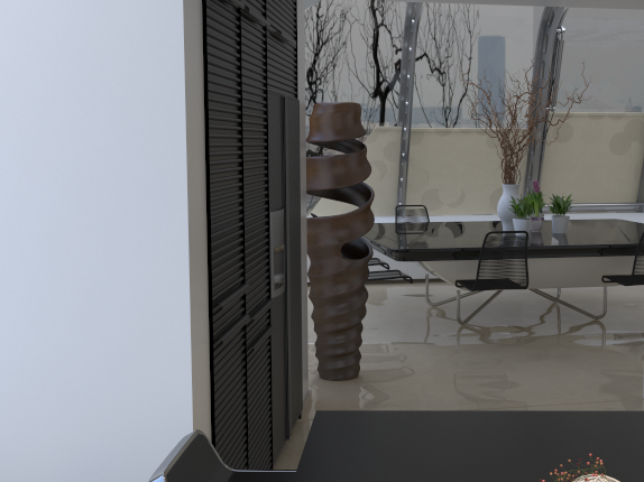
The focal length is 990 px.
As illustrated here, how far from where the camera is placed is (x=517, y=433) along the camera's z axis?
7.92 feet

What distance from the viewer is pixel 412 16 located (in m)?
10.6

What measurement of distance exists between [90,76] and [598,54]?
907 cm

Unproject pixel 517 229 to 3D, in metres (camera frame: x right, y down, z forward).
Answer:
(1.70, -0.10, 8.54)

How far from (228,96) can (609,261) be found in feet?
17.5

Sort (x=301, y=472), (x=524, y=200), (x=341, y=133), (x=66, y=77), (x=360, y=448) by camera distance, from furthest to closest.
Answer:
(x=524, y=200)
(x=341, y=133)
(x=66, y=77)
(x=360, y=448)
(x=301, y=472)

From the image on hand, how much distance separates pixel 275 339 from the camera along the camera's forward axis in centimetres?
475

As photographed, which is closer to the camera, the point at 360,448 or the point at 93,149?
the point at 360,448

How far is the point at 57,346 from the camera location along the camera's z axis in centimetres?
319

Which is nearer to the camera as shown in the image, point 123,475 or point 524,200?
point 123,475

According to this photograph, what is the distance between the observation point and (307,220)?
6459mm

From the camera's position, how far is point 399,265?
36.2ft

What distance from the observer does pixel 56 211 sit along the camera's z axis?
3.15m

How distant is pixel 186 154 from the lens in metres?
3.09

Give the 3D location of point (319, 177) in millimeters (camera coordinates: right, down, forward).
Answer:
(-16, -406, 6409)

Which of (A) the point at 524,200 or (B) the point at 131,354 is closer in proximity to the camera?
(B) the point at 131,354

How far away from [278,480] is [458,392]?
3.89 metres

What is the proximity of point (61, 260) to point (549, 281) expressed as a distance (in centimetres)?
590

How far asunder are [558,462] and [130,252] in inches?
60.5

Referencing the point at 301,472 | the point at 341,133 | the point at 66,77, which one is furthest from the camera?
the point at 341,133

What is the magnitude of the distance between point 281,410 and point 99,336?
1898 millimetres

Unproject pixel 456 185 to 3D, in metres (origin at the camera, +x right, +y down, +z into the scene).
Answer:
(1.55, -0.64, 11.45)

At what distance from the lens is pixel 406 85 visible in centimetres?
1091
